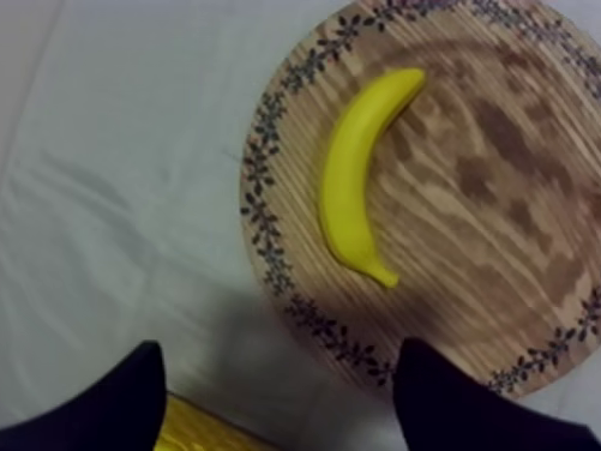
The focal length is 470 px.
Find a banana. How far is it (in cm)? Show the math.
Pixel: (355, 178)
Opposite edges: (353, 270), (379, 75)
Size in the image = √((379 − 353)² + (270 − 75)²) = 197 px
True size ≈ 14.6 cm
Depth = focal length × true size / size in the image = 470 × 14.6 / 197 = 34.8 cm
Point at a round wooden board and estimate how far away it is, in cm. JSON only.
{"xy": [521, 180], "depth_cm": 30.5}
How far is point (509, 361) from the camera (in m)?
0.308
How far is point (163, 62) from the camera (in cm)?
40.6
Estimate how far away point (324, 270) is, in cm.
35.1
